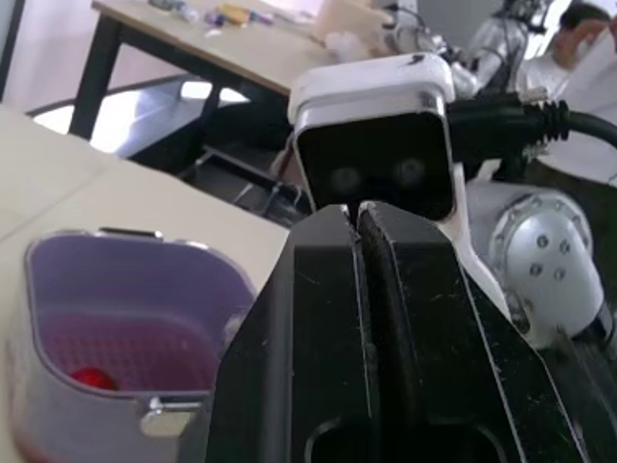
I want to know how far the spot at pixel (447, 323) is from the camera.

66 millimetres.

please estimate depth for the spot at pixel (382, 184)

182 millimetres.

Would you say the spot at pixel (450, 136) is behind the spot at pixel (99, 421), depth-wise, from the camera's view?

No.

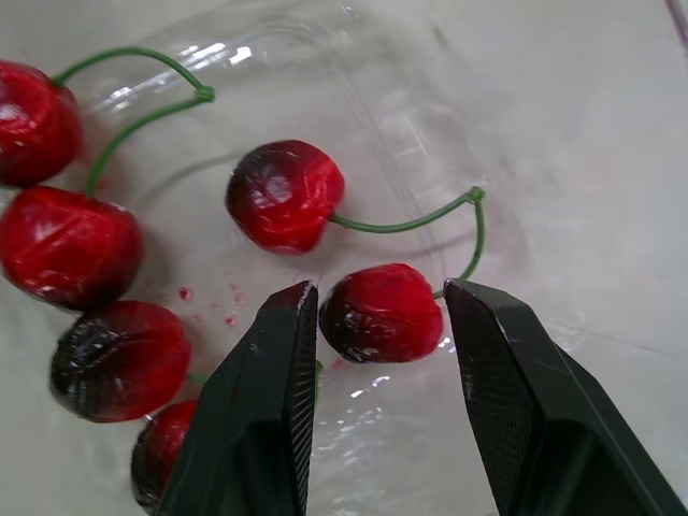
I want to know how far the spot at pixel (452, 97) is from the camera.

129 millimetres.

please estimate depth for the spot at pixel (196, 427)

59 millimetres.

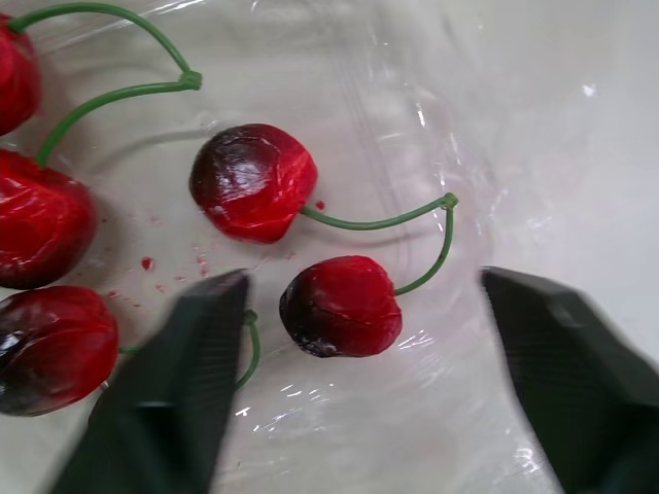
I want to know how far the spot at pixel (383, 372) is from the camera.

136 millimetres.

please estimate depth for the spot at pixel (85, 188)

102 millimetres.

